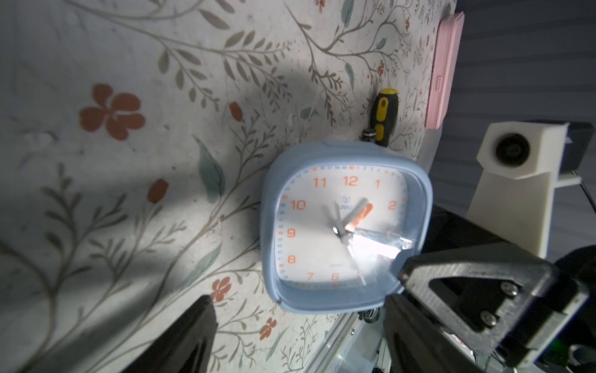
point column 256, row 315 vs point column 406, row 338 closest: Point column 406, row 338.
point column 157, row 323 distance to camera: 10 centimetres.
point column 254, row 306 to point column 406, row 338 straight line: 10 centimetres.
